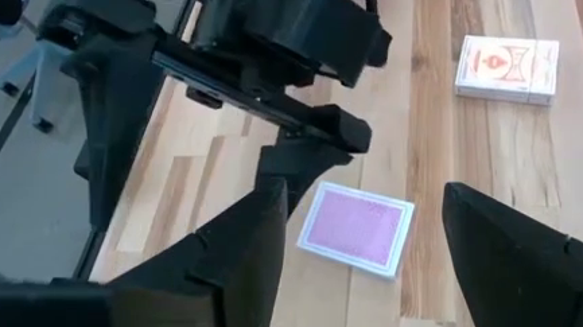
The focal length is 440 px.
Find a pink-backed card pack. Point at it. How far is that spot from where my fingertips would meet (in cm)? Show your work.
Where the fingertips would meet: pixel (367, 197), depth: about 10.9 cm
Pink-backed card pack: pixel (356, 225), depth: about 39.1 cm
Forward = object depth - fingertip depth = 39.1 - 10.9 = 28.2 cm
Right of the fingertips: about 1.8 cm
Down from the fingertips: about 7.3 cm
Straight-line distance = sqrt(forward^2 + right^2 + down^2) = sqrt(28.2^2 + 1.8^2 + 7.3^2) = 29.2 cm
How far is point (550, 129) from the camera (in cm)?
40.8
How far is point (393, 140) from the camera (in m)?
0.444
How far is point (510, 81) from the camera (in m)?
0.424
